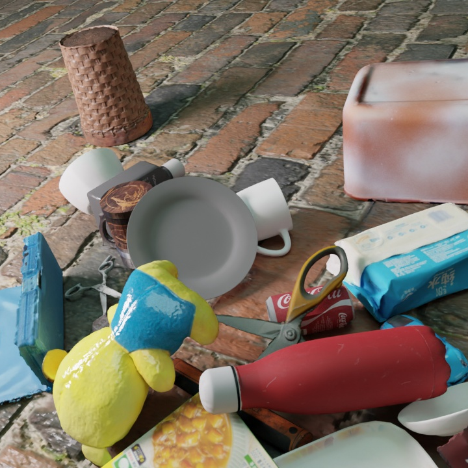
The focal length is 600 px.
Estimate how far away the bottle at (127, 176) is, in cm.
98.2
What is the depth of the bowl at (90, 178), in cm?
100.7
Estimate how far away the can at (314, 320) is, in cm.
71.4
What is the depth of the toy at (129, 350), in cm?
65.1
